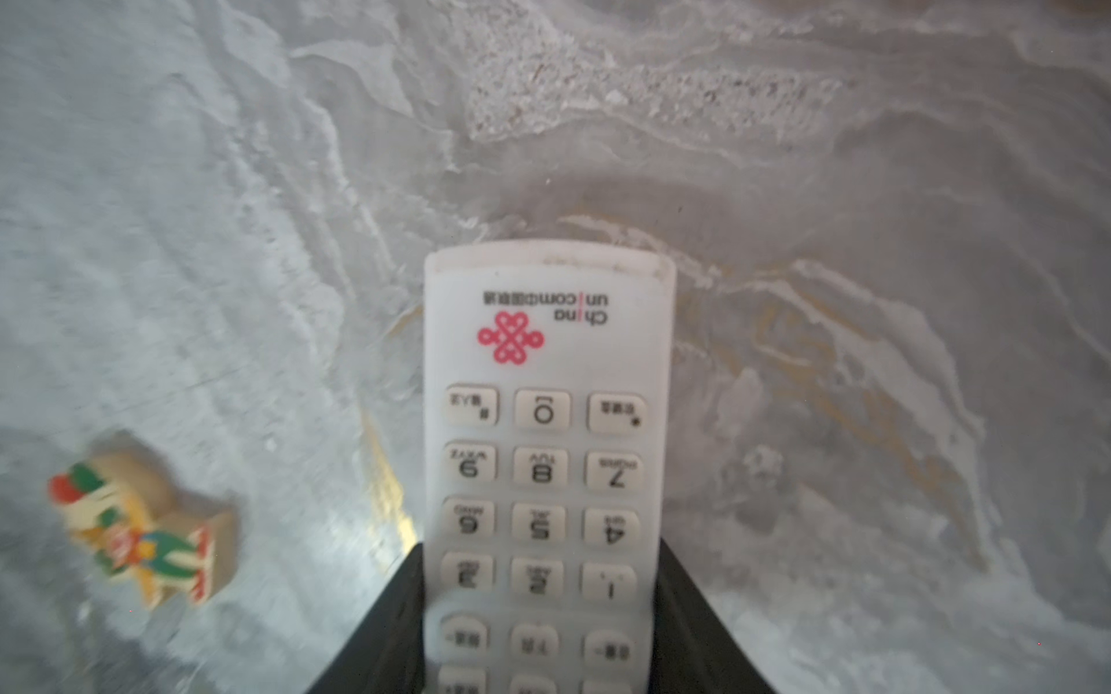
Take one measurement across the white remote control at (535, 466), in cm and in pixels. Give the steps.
Physical size ≈ 4.6 cm
Opposite edges: (426, 466), (662, 467)
Size in the image = √((662 − 426)² + (467 − 466)²) = 236 px
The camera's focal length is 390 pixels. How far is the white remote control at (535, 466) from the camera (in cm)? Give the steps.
Depth = focal length × physical size ÷ size in the image = 390 × 4.6 ÷ 236 = 7.6 cm
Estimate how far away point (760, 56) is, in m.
0.092
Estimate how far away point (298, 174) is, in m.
0.108
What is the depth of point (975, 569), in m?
0.094
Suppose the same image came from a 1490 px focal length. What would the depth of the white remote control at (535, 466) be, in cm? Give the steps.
Depth = focal length × physical size ÷ size in the image = 1490 × 4.6 ÷ 236 = 29.0 cm
